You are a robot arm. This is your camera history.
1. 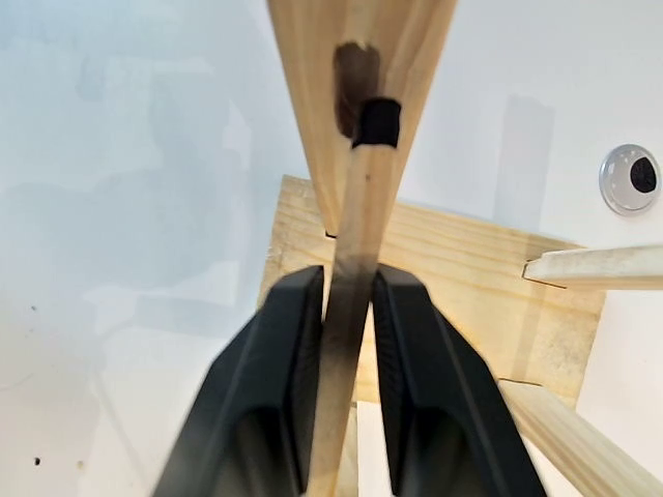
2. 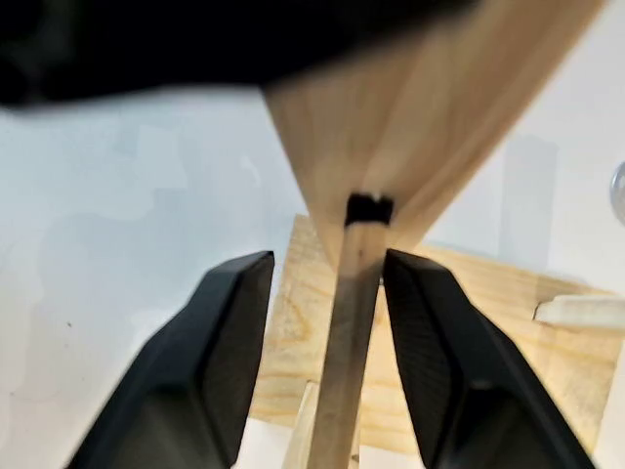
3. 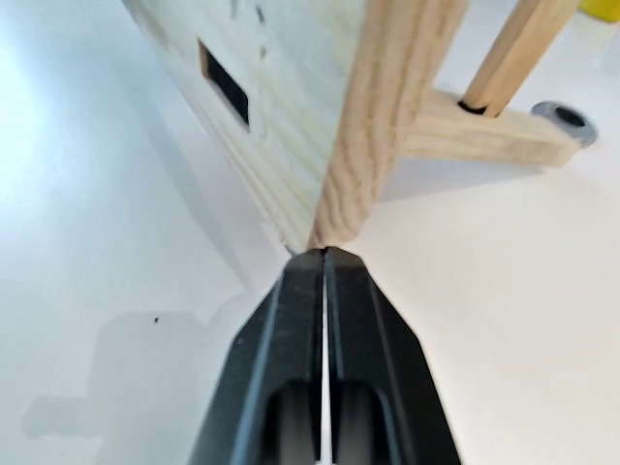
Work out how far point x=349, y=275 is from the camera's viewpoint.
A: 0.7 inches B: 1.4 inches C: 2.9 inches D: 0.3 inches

C

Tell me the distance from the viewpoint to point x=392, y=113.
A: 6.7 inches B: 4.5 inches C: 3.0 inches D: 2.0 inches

C

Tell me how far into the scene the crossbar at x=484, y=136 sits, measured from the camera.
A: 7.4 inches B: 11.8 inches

A

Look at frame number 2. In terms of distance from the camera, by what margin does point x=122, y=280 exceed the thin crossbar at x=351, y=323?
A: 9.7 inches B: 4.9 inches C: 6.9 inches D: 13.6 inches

B

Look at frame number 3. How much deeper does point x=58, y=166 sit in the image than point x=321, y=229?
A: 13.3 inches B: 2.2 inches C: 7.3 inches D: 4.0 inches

D

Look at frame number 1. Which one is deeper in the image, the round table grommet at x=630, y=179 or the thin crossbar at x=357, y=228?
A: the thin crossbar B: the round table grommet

B

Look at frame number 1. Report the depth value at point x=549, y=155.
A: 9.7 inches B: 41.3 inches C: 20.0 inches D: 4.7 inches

A

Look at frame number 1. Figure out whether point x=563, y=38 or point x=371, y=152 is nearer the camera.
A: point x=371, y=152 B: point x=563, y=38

A

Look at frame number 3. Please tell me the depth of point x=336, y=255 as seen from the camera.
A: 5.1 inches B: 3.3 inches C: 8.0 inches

B

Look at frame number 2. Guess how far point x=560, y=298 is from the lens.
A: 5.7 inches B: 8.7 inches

B

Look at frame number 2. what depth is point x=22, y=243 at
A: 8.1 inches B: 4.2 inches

A

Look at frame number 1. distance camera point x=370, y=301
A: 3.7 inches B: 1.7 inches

A

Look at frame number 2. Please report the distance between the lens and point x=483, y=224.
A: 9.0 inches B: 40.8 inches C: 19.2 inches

A

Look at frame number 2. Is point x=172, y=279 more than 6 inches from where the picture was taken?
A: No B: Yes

B

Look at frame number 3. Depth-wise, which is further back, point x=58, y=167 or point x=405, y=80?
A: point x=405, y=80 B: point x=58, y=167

B

